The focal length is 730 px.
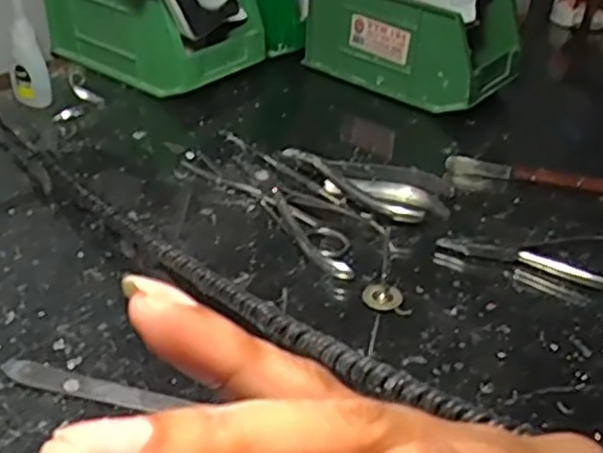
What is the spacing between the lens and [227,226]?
45.5 cm

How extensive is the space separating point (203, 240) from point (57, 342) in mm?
111

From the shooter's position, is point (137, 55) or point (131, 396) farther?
point (137, 55)

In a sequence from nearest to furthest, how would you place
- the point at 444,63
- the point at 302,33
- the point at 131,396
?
the point at 131,396 < the point at 444,63 < the point at 302,33

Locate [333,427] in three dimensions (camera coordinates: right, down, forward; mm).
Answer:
(5, 34, 123)

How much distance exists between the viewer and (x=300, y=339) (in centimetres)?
31.0

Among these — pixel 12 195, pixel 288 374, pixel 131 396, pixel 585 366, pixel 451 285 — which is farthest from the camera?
pixel 12 195

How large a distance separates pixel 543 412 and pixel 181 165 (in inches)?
11.34

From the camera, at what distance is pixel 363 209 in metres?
0.461

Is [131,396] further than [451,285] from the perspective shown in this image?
No

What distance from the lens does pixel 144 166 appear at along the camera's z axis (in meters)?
0.507

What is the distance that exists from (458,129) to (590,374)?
0.286m

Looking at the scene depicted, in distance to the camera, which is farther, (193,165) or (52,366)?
(193,165)

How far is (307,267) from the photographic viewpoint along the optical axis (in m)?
0.421

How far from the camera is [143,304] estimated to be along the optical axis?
0.451ft

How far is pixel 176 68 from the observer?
0.573m

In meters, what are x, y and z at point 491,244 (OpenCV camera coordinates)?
(0.118, 0.011, 0.448)

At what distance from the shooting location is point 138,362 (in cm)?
35.6

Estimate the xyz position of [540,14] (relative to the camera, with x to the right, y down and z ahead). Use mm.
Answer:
(275, -244, 829)

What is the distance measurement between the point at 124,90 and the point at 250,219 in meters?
0.217

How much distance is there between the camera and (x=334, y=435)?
0.400ft

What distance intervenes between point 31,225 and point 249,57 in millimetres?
257
